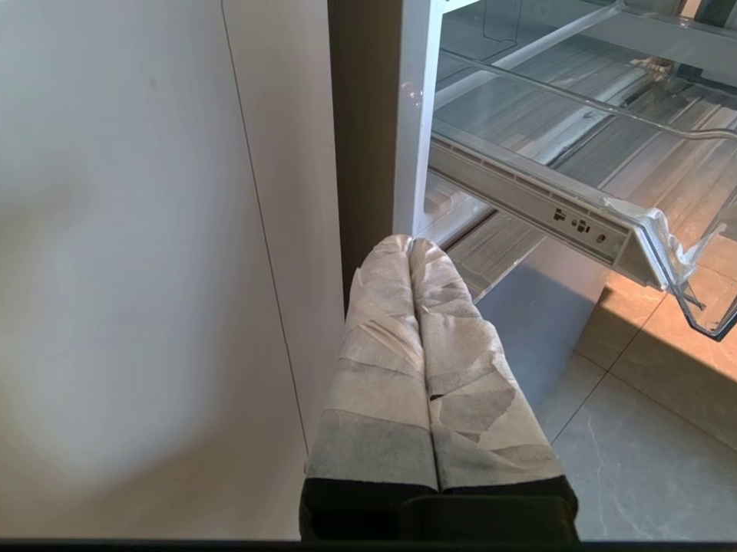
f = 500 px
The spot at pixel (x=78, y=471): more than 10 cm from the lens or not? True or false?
True.
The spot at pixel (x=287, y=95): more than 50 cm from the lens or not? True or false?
False.
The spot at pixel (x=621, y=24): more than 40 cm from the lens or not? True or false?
True.
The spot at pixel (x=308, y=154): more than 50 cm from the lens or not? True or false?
False.
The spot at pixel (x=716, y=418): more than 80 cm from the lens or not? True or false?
True.
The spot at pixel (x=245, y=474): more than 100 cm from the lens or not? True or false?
False.
